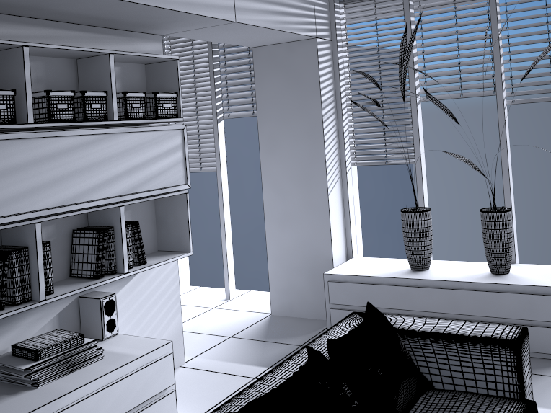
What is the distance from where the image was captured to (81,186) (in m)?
3.27

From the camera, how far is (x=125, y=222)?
3570mm

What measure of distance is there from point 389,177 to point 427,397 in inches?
550

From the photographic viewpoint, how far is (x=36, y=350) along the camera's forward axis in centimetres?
302

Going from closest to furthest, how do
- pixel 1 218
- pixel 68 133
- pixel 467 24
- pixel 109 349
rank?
1. pixel 1 218
2. pixel 68 133
3. pixel 109 349
4. pixel 467 24

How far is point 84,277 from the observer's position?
3.51 meters

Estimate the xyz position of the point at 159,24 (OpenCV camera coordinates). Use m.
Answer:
(-0.72, -1.11, 3.80)

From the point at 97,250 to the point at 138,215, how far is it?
0.60 m

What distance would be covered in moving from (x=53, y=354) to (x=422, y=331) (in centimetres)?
171

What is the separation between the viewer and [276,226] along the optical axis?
5.27m

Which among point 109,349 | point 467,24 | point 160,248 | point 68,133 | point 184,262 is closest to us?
point 68,133

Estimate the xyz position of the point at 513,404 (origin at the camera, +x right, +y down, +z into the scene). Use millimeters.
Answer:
(999, 822, 2775)

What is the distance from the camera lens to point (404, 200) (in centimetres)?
1724

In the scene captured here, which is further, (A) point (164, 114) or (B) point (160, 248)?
(B) point (160, 248)

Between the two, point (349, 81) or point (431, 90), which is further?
point (349, 81)

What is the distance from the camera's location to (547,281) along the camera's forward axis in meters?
4.07

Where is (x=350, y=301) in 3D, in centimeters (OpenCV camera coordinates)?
(53, 67, 465)

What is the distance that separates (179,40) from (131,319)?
3068mm

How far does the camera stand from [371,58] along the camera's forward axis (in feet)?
16.5

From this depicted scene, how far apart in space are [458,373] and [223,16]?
7.75 ft

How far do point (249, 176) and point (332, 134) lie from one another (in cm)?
761

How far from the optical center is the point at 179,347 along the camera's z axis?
4.42 m

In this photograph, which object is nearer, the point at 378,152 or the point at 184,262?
the point at 378,152
